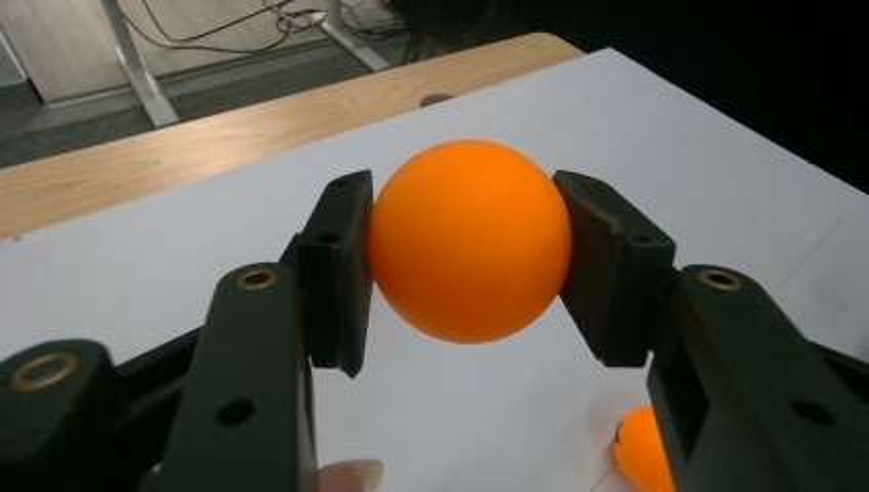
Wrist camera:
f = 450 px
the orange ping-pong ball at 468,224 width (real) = 4.5 centimeters
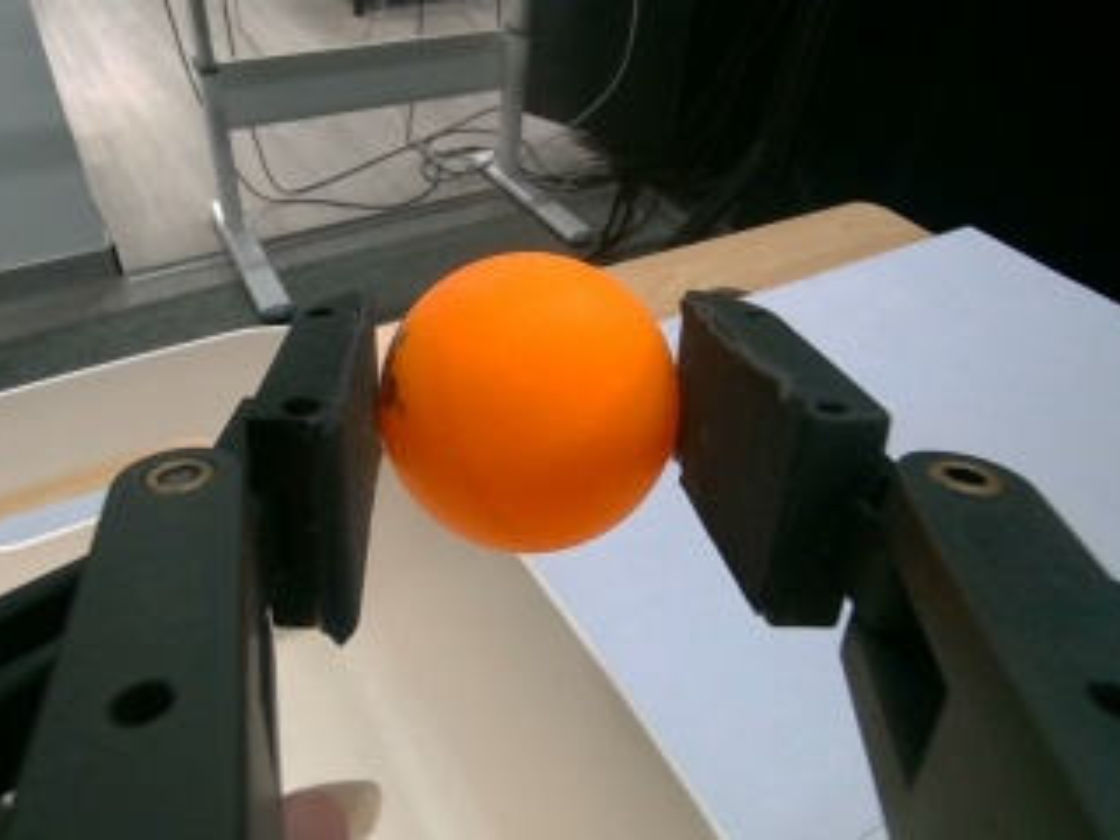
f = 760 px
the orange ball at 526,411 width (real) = 4.4 centimeters
